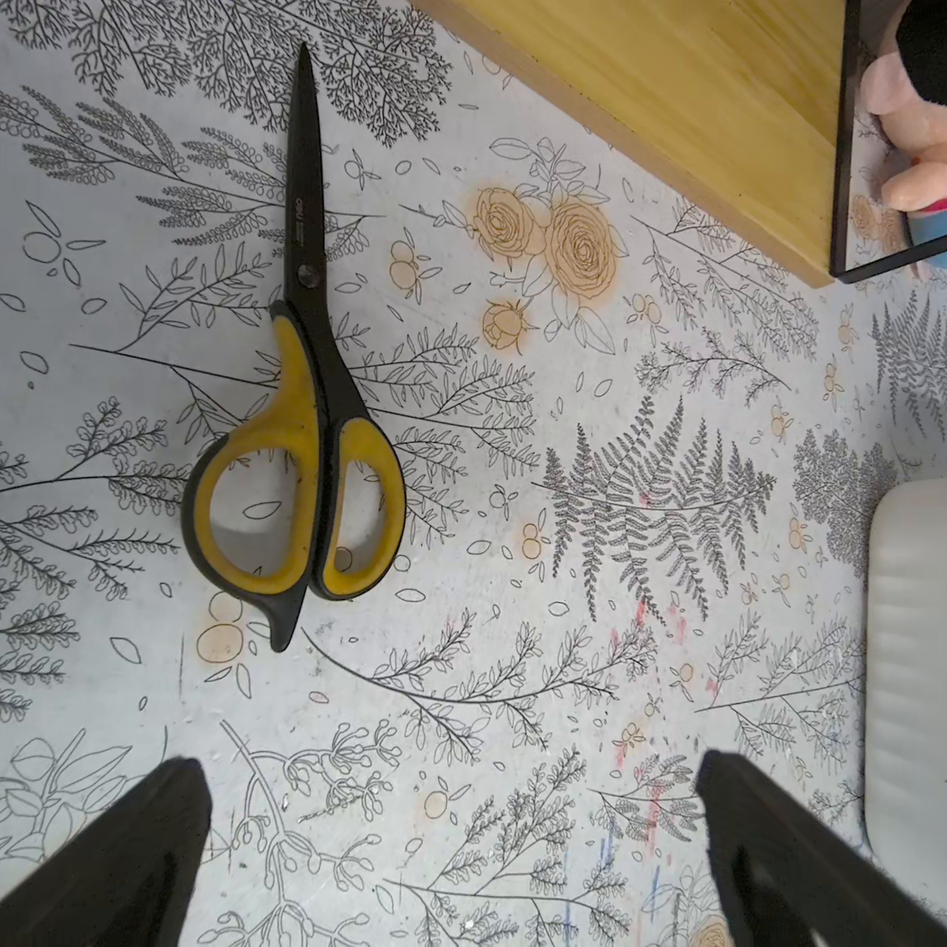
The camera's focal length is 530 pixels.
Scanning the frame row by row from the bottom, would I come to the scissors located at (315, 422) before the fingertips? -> No.
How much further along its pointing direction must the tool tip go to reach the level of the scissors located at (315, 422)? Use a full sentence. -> Looking down the gripper's axis, the fingertips are behind the scissors located at (315, 422) by 8.9cm.
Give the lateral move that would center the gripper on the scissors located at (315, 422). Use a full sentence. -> The lateral move that lines the hand up with the scissors located at (315, 422) is 3.8cm left.
